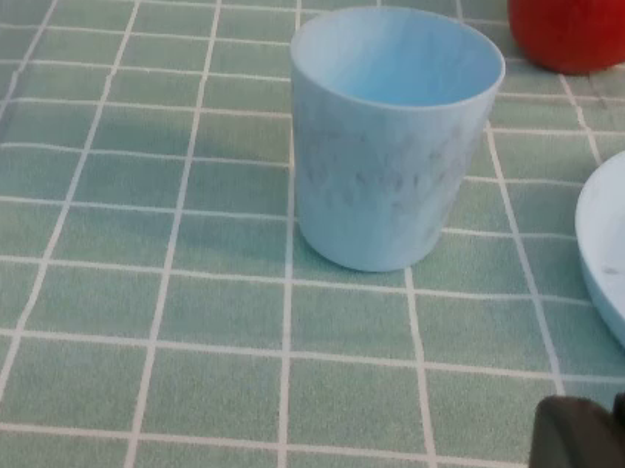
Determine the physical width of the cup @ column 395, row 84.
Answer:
2.7 inches.
